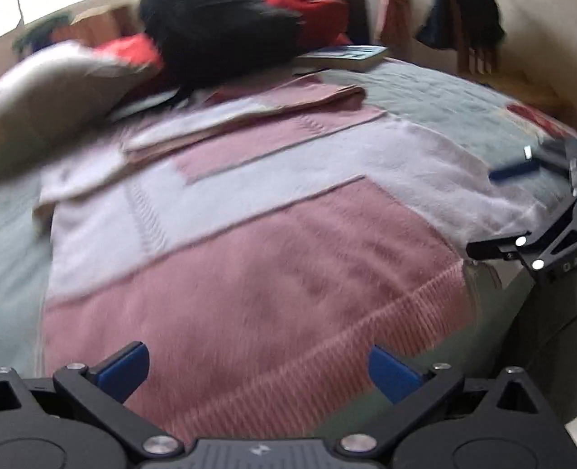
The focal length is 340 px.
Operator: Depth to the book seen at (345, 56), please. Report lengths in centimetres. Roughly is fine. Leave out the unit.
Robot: 78
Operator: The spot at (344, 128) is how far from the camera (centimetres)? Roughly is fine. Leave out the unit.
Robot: 40
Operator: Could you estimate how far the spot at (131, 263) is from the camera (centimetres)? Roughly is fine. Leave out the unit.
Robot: 24
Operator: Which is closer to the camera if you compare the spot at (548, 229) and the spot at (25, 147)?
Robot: spot at (548, 229)
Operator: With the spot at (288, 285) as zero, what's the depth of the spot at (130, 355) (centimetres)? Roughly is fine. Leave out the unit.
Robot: -10
